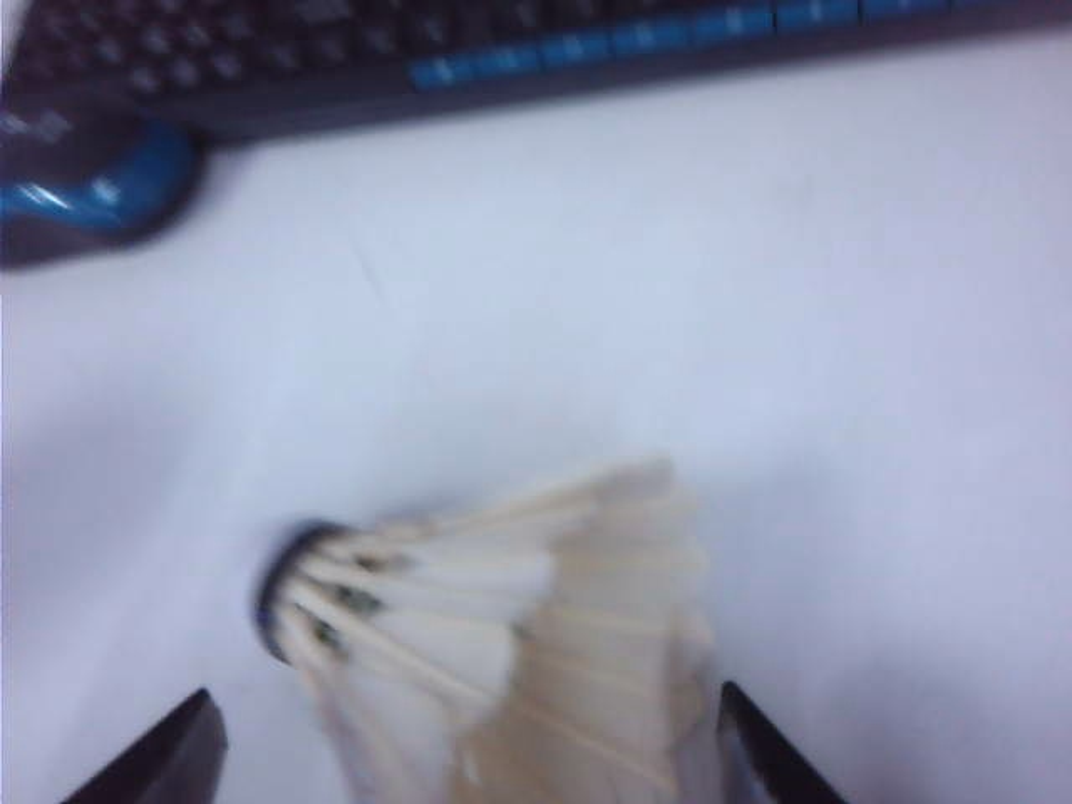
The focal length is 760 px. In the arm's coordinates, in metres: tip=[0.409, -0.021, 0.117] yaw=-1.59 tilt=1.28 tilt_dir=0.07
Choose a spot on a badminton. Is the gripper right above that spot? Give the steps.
Badminton: pixel (505, 644)
Going straight down, the gripper lands at: (561, 783)
Gap right in the image ≈ -0.010 m
Gap up in the image ≈ 0.023 m
Image right, in the arm's axes = (cos(yaw), sin(yaw)) = (cos(-1.59), sin(-1.59)) = (-0.019, -1.000)
Image up, in the arm's axes = (-sin(yaw), cos(yaw)) = (1.000, -0.019)
Move = gap right * image right + gap up * image up = -0.010 * (-0.019, -1.000) + 0.023 * (1.000, -0.019) = (0.023, 0.010) m
Target = tip + move = (0.409, -0.021) + (0.023, 0.010) = (0.432, -0.011) m
Length of the move = sqrt(0.023^2 + 0.010^2) = 0.025 m
Lined up (within 0.02 m)? 0.025 >= 0.02, so no
